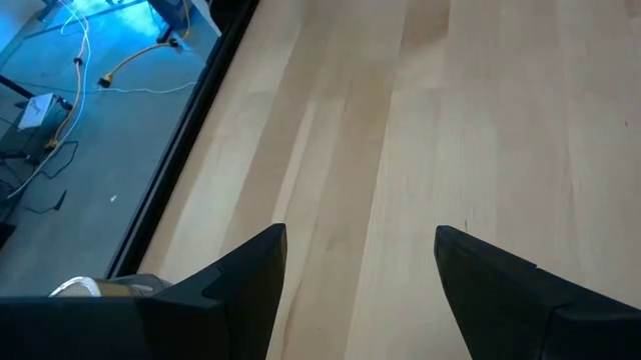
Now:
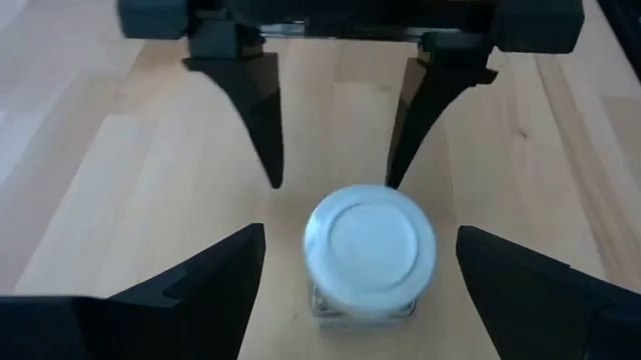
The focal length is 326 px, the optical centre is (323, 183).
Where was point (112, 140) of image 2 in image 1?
[405, 110]
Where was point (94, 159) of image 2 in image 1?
[395, 127]
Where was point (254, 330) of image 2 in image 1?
[605, 262]
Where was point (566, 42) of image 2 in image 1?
moved
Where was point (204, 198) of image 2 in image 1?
[509, 149]
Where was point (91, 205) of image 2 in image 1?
[406, 162]
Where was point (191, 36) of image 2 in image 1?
moved
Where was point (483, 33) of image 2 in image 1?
moved
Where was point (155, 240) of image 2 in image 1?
[472, 186]
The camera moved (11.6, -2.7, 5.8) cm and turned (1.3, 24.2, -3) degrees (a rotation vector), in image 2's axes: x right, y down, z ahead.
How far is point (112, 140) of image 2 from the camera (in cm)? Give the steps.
In image 1: (405, 110)
Lens distortion: small
Corrected for the turn = (405, 110) rotated by (-1.3, -24.2, 3) degrees = (269, 120)
Parallax in x = 269 - 112 = 157 px
Pixels from centre = 269 - 323 = -54 px
Depth = (focal length * move right - pixels from centre * move ahead) / parallax = (326 * 11.6 - (-54) * 5.8) / 157 = (3781.6 - (-313.2)) / 157 = 4094.8 / 157 = 26.1 cm
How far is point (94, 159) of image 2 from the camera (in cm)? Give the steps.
In image 1: (395, 127)
Lens distortion: small
Corrected for the turn = (395, 127) rotated by (-1.3, -24.2, 3) degrees = (258, 135)
Parallax in x = 258 - 94 = 164 px
Pixels from centre = 258 - 323 = -65 px
Depth = (focal length * move right - pixels from centre * move ahead) / parallax = (326 * 11.6 - (-65) * 5.8) / 164 = (3781.6 - (-377)) / 164 = 4158.6 / 164 = 25.4 cm
